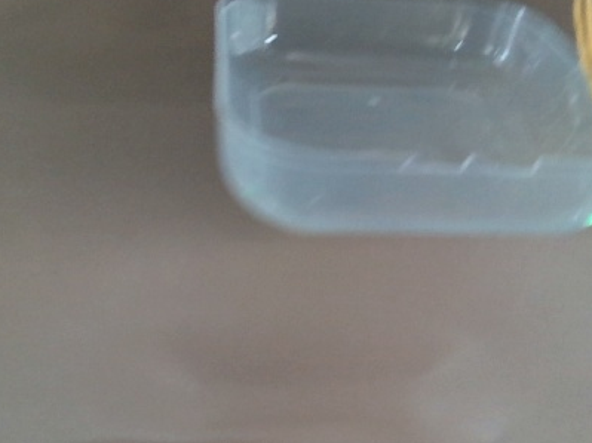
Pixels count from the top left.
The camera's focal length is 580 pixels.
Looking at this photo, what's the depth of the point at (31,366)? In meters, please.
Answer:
0.388 meters.
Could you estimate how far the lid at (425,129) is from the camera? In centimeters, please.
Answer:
25.2 centimeters.
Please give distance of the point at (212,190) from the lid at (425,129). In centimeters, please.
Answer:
11.0 centimeters.
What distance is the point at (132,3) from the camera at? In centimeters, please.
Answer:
22.8 centimeters.
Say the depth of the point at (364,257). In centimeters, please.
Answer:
34.6 centimeters.
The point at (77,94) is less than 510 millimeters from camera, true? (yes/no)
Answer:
Yes.
